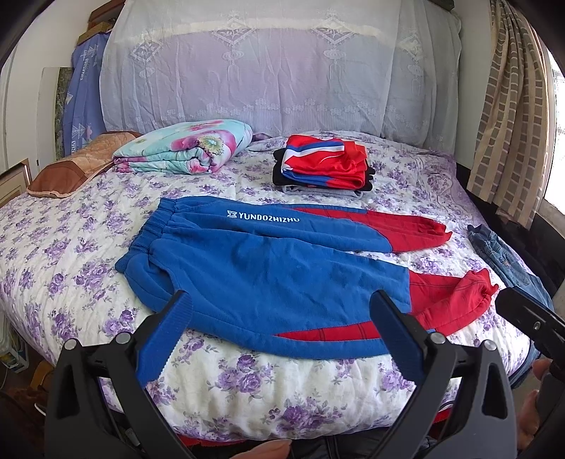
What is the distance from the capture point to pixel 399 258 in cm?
36.0

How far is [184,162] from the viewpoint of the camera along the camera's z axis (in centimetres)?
58.3

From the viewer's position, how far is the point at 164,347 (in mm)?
72

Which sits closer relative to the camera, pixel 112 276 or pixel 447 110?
pixel 112 276

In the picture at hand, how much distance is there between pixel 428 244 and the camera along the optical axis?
1.264 ft

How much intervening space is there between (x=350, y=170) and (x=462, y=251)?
36.1 cm

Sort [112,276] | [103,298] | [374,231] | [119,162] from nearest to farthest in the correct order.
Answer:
[103,298] < [112,276] < [374,231] < [119,162]

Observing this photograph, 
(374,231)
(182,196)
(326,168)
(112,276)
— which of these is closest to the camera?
(112,276)

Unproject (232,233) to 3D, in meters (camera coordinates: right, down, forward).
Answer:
(-0.072, 0.002, 0.321)

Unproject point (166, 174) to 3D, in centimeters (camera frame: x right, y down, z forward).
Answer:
(-35.5, -18.0, 59.3)

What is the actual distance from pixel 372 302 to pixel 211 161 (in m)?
0.59

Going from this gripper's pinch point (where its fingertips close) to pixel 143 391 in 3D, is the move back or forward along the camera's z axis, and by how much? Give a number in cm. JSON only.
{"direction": "back", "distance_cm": 9.0}

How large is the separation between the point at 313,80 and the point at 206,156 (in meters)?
0.59

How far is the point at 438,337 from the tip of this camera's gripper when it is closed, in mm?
94

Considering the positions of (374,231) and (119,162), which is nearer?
(374,231)

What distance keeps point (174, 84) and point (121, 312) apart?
1.03m

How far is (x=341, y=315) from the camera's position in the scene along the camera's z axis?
23.4 cm

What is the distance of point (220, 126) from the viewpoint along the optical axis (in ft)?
2.42

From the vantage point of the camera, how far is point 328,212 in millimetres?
461

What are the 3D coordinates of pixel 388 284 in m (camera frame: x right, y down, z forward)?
(0.153, 0.074, 0.275)

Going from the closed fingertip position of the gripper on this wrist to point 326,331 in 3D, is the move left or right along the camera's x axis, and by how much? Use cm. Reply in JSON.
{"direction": "right", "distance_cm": 4.9}

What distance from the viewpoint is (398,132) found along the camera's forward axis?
2.662 feet

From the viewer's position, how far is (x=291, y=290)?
268 millimetres

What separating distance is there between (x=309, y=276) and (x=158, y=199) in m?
0.38

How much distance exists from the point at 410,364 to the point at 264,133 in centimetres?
101.0

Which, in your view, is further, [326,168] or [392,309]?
[326,168]

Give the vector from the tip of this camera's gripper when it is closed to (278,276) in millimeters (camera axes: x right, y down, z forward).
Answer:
(-2, 24, 153)
